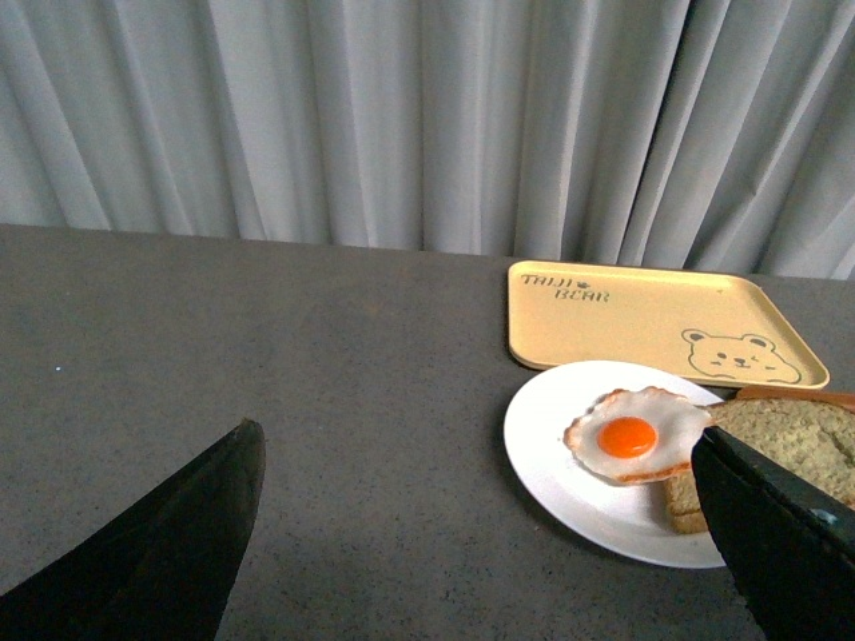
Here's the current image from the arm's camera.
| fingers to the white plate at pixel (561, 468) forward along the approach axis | 223 mm |
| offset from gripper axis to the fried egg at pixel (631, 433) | 149 mm right, then 206 mm down |
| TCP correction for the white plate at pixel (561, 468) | 95 mm right, then 228 mm down |
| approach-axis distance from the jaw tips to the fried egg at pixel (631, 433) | 237 mm |
